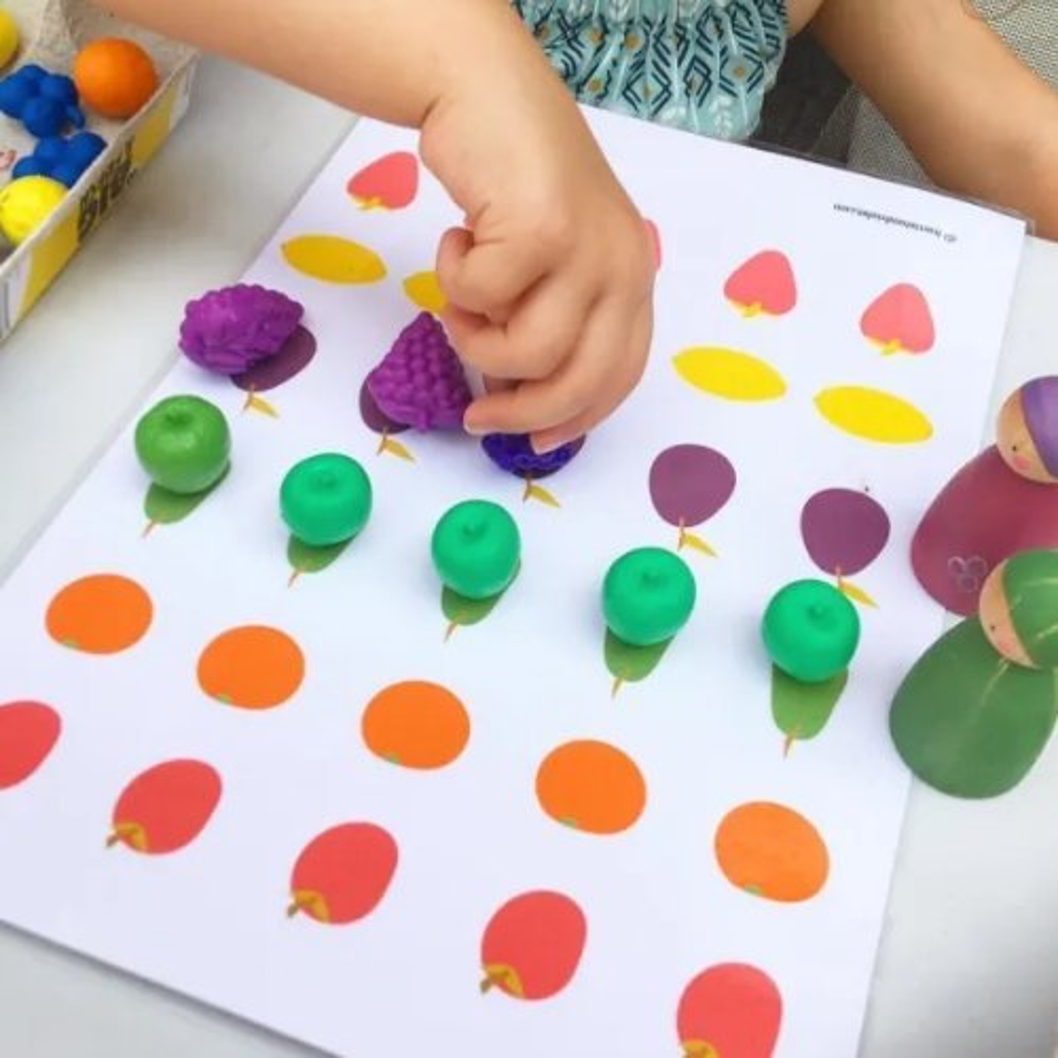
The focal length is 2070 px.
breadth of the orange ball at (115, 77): 2 cm
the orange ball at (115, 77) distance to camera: 57 cm
